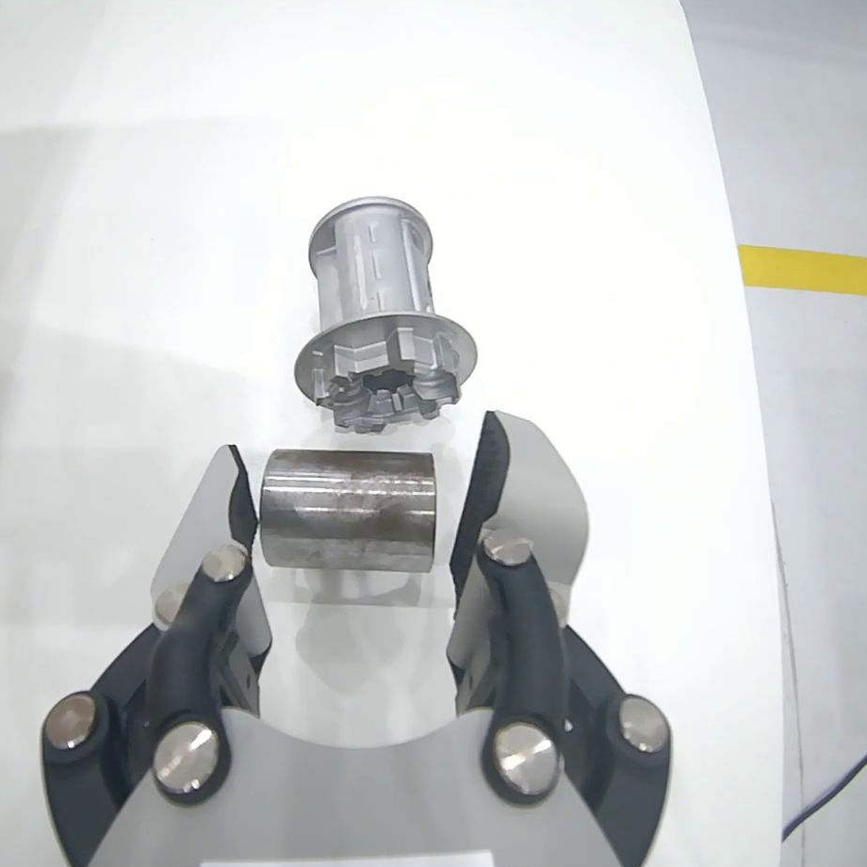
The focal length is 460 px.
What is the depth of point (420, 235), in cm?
15.7
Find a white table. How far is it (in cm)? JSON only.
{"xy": [449, 119], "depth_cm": 21.4}
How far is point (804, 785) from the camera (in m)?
0.62
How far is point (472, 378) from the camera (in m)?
0.18
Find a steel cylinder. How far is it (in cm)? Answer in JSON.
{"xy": [348, 507], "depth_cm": 11.7}
